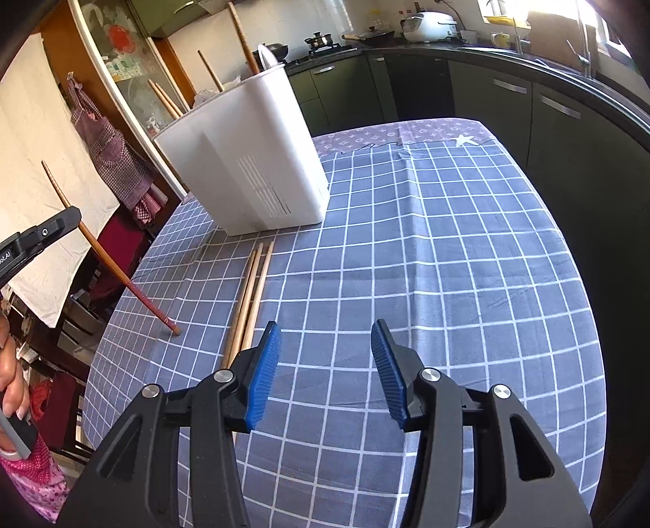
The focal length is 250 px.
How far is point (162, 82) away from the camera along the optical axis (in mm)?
1057

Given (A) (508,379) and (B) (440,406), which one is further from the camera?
(A) (508,379)

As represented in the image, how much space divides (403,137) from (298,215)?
0.213 m

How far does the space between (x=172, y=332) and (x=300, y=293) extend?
154 millimetres

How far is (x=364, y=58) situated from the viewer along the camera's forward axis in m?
1.194

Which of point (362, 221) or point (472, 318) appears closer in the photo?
point (472, 318)

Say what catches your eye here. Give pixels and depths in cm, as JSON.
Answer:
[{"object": "counter", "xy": [447, 244], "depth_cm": 18.8}]

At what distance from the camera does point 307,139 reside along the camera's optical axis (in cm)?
20.9

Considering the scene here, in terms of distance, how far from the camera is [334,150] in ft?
1.161

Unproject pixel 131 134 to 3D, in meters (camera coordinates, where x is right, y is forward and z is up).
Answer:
(-0.914, 0.803, 0.641)

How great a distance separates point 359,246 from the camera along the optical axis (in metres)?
0.218

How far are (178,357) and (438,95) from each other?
3.877 feet

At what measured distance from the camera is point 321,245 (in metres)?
0.233

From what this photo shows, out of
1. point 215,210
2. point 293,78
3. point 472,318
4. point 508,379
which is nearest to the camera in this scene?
point 508,379

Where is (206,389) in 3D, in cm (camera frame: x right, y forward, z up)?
(-3.8, 6.8, -3.9)

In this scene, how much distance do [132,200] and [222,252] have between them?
45.45 inches

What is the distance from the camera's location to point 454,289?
0.163m

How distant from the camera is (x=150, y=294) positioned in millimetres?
292
